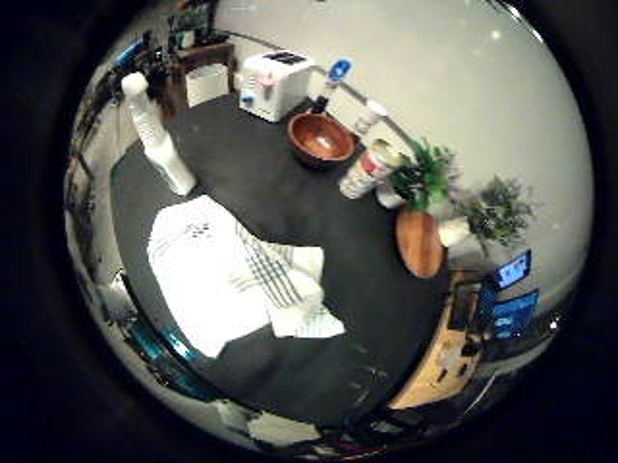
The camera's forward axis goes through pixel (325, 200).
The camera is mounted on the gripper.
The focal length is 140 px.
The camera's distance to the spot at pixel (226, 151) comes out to 13.1 inches.
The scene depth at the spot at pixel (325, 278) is 11.8 inches.
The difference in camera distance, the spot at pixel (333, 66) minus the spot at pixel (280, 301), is 4.0 inches.
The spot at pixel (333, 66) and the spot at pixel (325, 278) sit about 20.8 inches from each other.
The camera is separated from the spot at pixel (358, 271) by 13.3 inches.
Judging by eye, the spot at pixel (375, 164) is 11.9 inches from the camera.
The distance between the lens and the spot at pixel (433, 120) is 15.3 inches.
